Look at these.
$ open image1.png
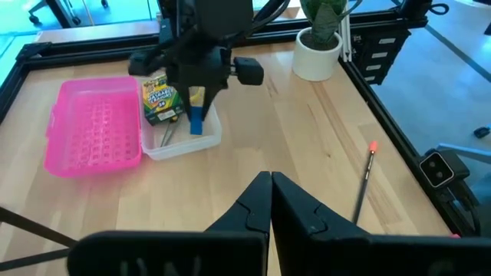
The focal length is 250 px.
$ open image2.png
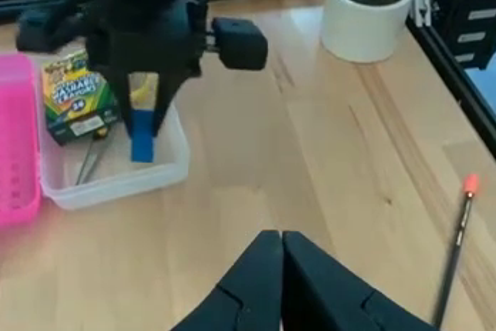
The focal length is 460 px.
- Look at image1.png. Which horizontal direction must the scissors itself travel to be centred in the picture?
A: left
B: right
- B
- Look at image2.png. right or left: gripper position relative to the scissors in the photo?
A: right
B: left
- A
